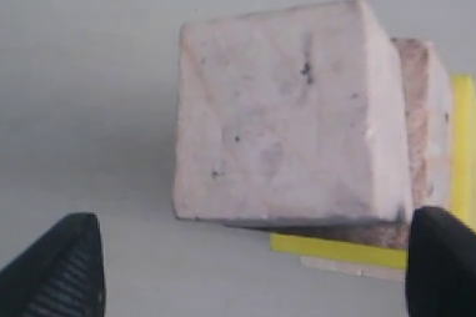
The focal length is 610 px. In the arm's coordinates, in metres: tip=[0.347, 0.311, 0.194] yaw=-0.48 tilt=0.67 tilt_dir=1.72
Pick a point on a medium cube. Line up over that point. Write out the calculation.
Medium cube: at (427, 120)
Where the gripper would land: (350, 233)
Offset right in the image: about 0.029 m
Offset up in the image: about 0.030 m
Image right, in the arm's axes = (cos(yaw), sin(yaw)) = (cos(-0.48), sin(-0.48)) = (0.887, -0.462)
Image up, in the arm's axes = (-sin(yaw), cos(yaw)) = (0.462, 0.887)
Move = offset right * image right + offset up * image up = 0.029 * (0.887, -0.462) + 0.030 * (0.462, 0.887) = (0.040, 0.013) m
Target = tip + move = (0.347, 0.311) + (0.040, 0.013) = (0.387, 0.324) m
Distance to move = sqrt(0.040^2 + 0.013^2) = 0.042 m
Lined up before moving (within 0.02 m)? 0.042 >= 0.02, so no
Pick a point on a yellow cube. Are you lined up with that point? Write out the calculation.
Yellow cube: at (465, 147)
Where the gripper would land: (350, 233)
Offset right in the image: about 0.033 m
Offset up in the image: about 0.026 m
Image right, in the arm's axes = (cos(yaw), sin(yaw)) = (cos(-0.48), sin(-0.48)) = (0.887, -0.462)
Image up, in the arm's axes = (-sin(yaw), cos(yaw)) = (0.462, 0.887)
Move = offset right * image right + offset up * image up = 0.033 * (0.887, -0.462) + 0.026 * (0.462, 0.887) = (0.041, 0.008) m
Target = tip + move = (0.347, 0.311) + (0.041, 0.008) = (0.388, 0.319) m
Distance to move = sqrt(0.041^2 + 0.008^2) = 0.042 m
Lined up (within 0.02 m)? 0.042 >= 0.02, so no
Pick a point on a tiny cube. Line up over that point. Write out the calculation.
Tiny cube: at (281, 115)
Where the gripper would land: (350, 233)
Offset right in the image: about 0.008 m (measured parallel to the ground, though from here the point appears left of the landing spot)
Offset up in the image: about 0.027 m
Image right, in the arm's axes = (cos(yaw), sin(yaw)) = (cos(-0.48), sin(-0.48)) = (0.887, -0.462)
Image up, in the arm's axes = (-sin(yaw), cos(yaw)) = (0.462, 0.887)
Move = offset right * image right + offset up * image up = 0.008 * (0.887, -0.462) + 0.027 * (0.462, 0.887) = (0.020, 0.020) m
Target = tip + move = (0.347, 0.311) + (0.020, 0.020) = (0.367, 0.331) m
Distance to move = sqrt(0.020^2 + 0.020^2) = 0.028 m
Lined up before moving (within 0.02 m)? 0.028 >= 0.02, so no
